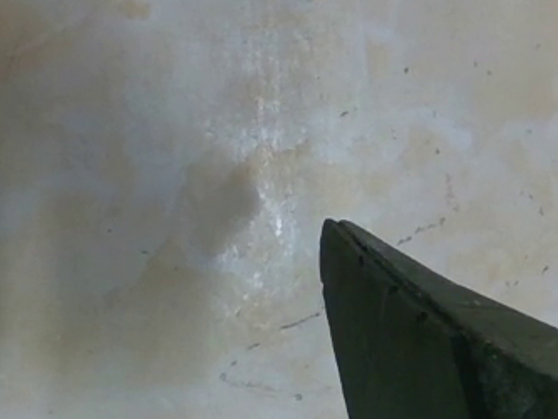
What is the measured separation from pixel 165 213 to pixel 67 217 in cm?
2.2

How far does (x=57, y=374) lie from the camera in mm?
163

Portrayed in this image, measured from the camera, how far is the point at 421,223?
7.55 inches

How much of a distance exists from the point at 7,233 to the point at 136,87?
0.043 meters

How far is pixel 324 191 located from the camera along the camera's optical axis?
17.9 centimetres

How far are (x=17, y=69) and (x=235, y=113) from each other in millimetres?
50

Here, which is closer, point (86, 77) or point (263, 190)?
point (86, 77)

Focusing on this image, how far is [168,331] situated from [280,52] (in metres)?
0.069

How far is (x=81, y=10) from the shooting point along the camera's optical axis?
14.5 centimetres

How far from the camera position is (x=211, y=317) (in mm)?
175

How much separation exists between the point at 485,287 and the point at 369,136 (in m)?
0.054

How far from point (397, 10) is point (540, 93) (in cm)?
4.6

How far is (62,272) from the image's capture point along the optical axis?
15.8 cm

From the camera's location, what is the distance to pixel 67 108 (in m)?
0.149

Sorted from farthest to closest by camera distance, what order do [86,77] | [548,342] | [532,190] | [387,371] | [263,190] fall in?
[532,190] → [263,190] → [86,77] → [387,371] → [548,342]

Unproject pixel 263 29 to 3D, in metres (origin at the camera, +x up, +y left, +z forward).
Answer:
(0.040, 0.004, 0.163)

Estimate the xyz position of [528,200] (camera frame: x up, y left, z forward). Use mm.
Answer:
(3, -62, 203)

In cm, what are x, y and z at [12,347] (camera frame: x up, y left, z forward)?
(-3.1, 6.0, 15.7)

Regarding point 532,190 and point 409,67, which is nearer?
point 409,67

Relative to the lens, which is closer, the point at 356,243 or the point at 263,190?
the point at 356,243

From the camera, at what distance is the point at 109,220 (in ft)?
0.522

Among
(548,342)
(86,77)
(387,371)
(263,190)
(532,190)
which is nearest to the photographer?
(548,342)

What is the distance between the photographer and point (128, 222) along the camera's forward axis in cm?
16.1
